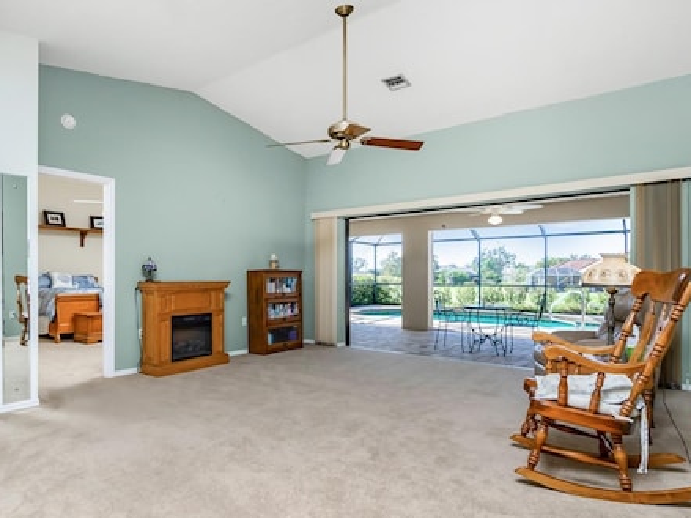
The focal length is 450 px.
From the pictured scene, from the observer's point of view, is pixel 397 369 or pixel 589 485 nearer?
pixel 589 485

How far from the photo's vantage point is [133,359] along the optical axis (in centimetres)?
482

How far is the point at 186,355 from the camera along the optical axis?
507cm

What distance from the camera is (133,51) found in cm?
421

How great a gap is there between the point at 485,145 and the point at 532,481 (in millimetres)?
4214

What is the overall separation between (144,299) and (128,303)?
18 cm

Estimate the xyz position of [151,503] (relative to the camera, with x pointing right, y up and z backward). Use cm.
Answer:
(-93, -117, -203)

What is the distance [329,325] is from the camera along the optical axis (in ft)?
23.1

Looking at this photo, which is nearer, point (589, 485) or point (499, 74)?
point (589, 485)

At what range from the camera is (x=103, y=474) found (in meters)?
2.30

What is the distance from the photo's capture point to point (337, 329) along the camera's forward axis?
23.1 ft

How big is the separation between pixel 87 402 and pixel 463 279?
30.4ft

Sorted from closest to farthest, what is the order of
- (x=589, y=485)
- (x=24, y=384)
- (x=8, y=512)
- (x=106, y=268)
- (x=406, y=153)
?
(x=8, y=512) < (x=589, y=485) < (x=24, y=384) < (x=106, y=268) < (x=406, y=153)

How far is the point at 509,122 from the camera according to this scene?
18.4 feet

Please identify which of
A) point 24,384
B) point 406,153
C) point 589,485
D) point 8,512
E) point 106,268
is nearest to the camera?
point 8,512

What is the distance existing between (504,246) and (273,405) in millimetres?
8800

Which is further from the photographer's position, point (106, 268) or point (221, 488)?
point (106, 268)

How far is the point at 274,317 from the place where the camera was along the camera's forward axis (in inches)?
251

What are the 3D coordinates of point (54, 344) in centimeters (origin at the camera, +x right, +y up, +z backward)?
(-458, -133, -664)

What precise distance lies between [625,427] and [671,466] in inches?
26.8

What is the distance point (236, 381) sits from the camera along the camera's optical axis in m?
4.51

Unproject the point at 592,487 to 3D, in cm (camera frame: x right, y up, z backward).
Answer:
(124, -116, -238)

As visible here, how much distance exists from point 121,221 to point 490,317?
790cm
